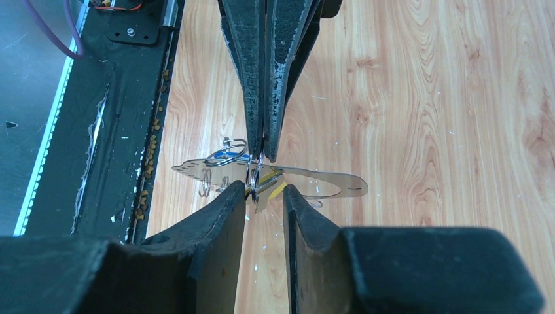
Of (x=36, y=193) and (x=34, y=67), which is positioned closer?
(x=36, y=193)

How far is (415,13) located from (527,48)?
19.3cm

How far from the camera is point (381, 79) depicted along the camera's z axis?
421 mm

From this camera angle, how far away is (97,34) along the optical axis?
1.305 feet

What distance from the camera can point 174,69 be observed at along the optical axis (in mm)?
399

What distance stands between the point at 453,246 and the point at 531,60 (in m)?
0.60

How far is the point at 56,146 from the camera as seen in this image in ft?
1.17

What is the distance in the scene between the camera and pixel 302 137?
0.39m

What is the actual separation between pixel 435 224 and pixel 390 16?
0.33 metres

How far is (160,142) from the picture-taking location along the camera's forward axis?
0.37 meters

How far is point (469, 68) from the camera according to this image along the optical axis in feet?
1.44

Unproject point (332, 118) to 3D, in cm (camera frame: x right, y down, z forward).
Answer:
(8.2, -5.2, 39.9)

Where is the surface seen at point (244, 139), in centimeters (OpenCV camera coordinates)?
(-4.1, -2.2, 38.2)

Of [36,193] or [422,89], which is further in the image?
[422,89]

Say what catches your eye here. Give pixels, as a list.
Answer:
- wide flat grey metal keyring [349, 183]
- tiny silvery yellow-tagged key [271, 187]

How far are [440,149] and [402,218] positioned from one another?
11.8 centimetres

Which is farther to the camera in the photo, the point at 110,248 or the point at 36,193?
the point at 36,193

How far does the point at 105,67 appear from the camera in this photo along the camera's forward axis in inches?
15.20
